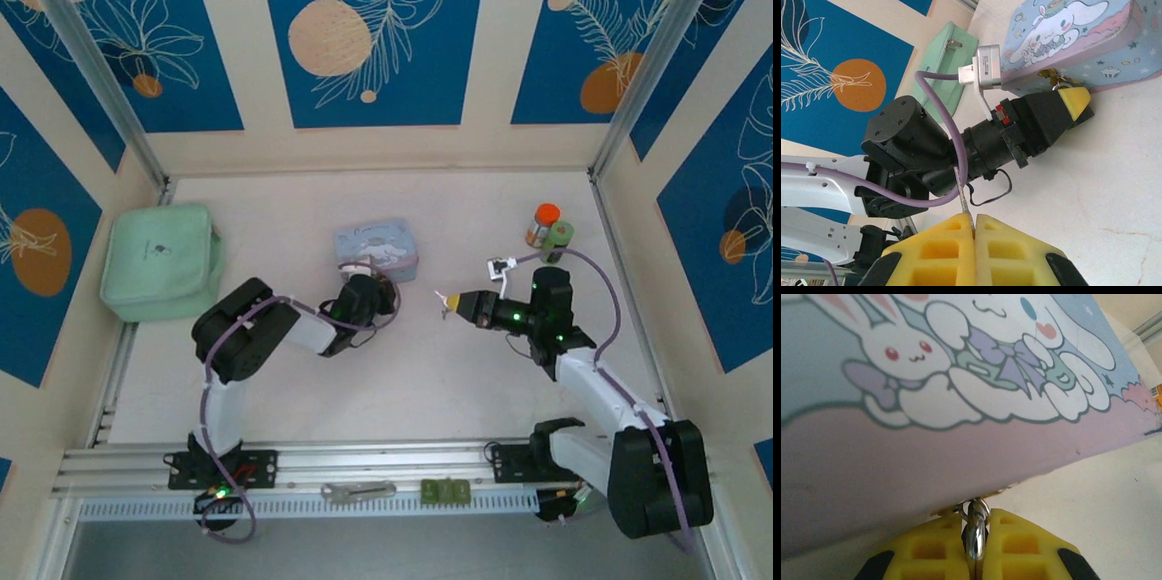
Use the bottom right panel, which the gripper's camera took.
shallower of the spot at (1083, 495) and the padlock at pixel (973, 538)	the padlock at pixel (973, 538)
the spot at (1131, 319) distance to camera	535 mm
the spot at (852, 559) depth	81 mm
